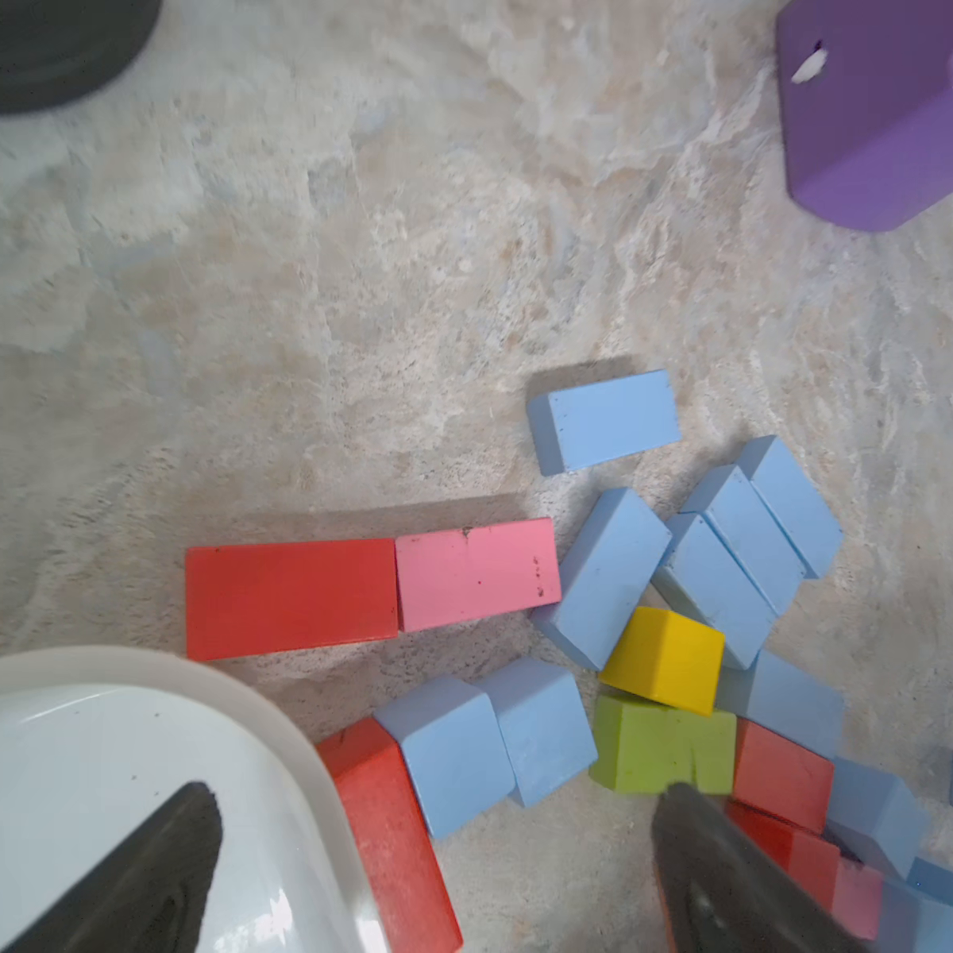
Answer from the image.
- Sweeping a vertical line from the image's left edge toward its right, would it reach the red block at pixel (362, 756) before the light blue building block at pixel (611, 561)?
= yes
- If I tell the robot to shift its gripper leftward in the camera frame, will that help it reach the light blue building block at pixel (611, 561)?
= no
